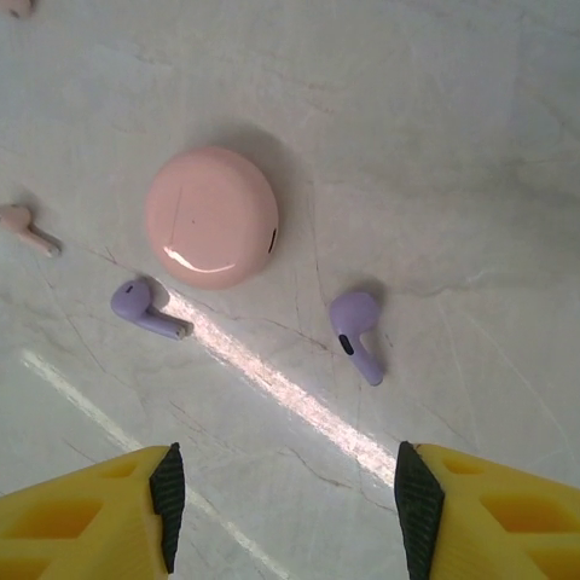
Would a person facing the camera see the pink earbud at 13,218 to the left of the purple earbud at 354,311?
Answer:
No.
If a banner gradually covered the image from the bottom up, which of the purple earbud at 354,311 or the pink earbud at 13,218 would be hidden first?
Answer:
The purple earbud.
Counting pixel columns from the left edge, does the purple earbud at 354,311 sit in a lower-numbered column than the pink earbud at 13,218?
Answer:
No.
